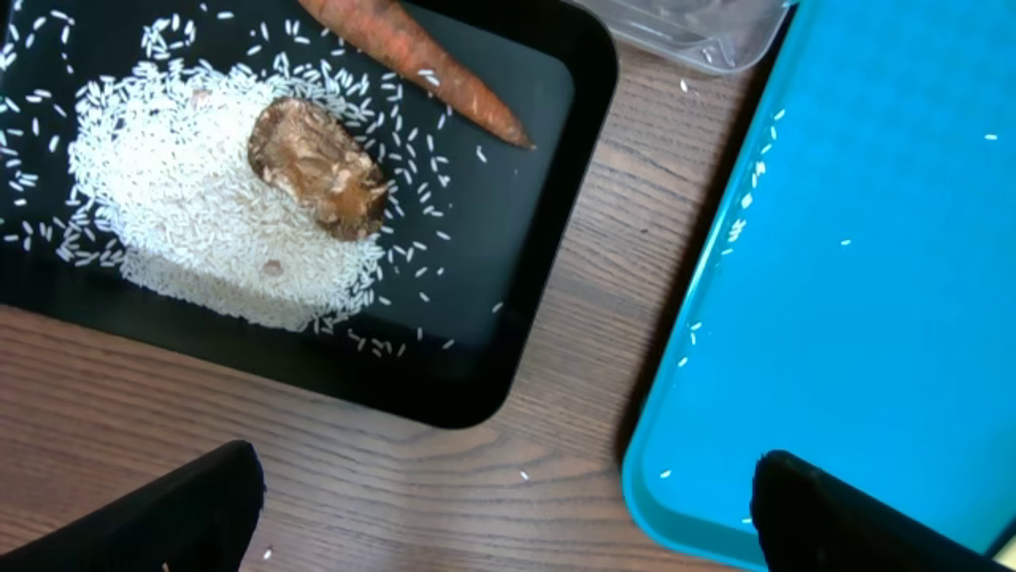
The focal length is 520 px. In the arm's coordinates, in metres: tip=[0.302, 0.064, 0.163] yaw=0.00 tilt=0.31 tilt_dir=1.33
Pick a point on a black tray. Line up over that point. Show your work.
Black tray: at (534, 45)
Where the gripper would land: (481, 303)
Error right in the image ≈ 0.024 m
Error up in the image ≈ 0.123 m
Image right, in the arm's axes = (cos(yaw), sin(yaw)) = (cos(0.00), sin(0.00)) = (1.000, 0.000)
Image up, in the arm's axes = (-sin(yaw), cos(yaw)) = (0.000, 1.000)
Move = error right * image right + error up * image up = 0.024 * (1.000, 0.000) + 0.123 * (0.000, 1.000) = (0.024, 0.123) m
New position = tip + move = (0.302, 0.064) + (0.024, 0.123) = (0.326, 0.187) m
Length of the move = sqrt(0.024^2 + 0.123^2) = 0.125 m
Lined up already (within 0.02 m)? 0.125 >= 0.02, so no
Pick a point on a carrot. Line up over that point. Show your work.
Carrot: at (375, 24)
Where the gripper would land: (481, 303)
Error right in the image ≈ -0.046 m
Error up in the image ≈ 0.124 m
Image right, in the arm's axes = (cos(yaw), sin(yaw)) = (cos(0.00), sin(0.00)) = (1.000, 0.000)
Image up, in the arm's axes = (-sin(yaw), cos(yaw)) = (0.000, 1.000)
Move = error right * image right + error up * image up = -0.046 * (1.000, 0.000) + 0.124 * (0.000, 1.000) = (-0.046, 0.124) m
New position = tip + move = (0.302, 0.064) + (-0.046, 0.124) = (0.256, 0.188) m
Length of the move = sqrt((-0.046)^2 + 0.124^2) = 0.132 m
Lined up already (within 0.02 m)? 0.132 >= 0.02, so no
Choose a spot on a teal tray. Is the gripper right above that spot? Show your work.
Teal tray: at (837, 358)
Where the gripper would land: (481, 303)
Error right in the image ≈ 0.195 m
Error up in the image ≈ -0.031 m
Image right, in the arm's axes = (cos(yaw), sin(yaw)) = (cos(0.00), sin(0.00)) = (1.000, 0.000)
Image up, in the arm's axes = (-sin(yaw), cos(yaw)) = (0.000, 1.000)
Move = error right * image right + error up * image up = 0.195 * (1.000, 0.000) + (-0.031) * (0.000, 1.000) = (0.195, -0.031) m
New position = tip + move = (0.302, 0.064) + (0.195, -0.031) = (0.497, 0.033) m
Length of the move = sqrt(0.195^2 + (-0.031)^2) = 0.197 m
Lined up (within 0.02 m)? 0.197 >= 0.02, so no
